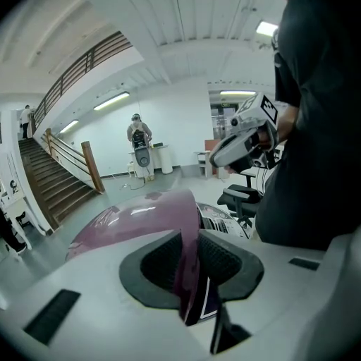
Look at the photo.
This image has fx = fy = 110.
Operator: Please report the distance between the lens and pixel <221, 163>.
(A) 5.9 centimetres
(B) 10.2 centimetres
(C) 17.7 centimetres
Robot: C
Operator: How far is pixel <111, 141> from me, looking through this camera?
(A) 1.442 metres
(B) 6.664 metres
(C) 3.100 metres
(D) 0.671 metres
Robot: C
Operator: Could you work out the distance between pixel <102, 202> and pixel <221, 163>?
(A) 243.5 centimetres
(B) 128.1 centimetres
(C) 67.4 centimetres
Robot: A
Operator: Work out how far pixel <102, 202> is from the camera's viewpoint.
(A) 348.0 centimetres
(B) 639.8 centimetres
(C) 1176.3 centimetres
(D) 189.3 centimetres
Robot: D
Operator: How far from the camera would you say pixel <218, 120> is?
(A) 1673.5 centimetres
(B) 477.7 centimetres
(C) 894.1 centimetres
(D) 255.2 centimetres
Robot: B
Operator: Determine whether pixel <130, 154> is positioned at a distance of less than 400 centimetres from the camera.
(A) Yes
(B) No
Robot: A
